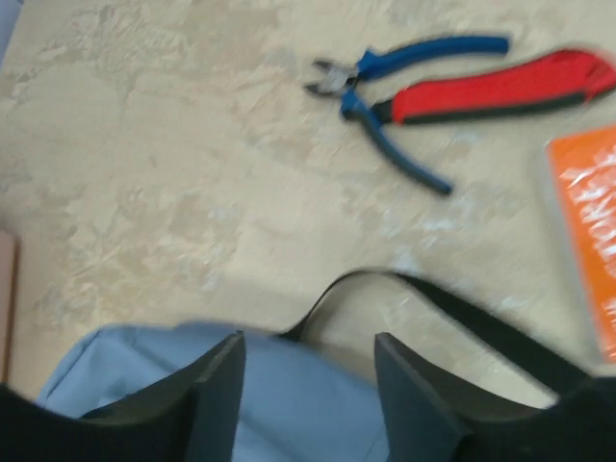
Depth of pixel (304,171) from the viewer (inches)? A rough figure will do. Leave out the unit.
13

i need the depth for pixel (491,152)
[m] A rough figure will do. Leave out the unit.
0.29

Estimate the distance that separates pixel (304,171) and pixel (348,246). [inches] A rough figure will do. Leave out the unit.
3

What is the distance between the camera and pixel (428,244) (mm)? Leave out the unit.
292

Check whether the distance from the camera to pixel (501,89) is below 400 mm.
Yes

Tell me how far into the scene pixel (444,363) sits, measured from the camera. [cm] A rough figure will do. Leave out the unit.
27

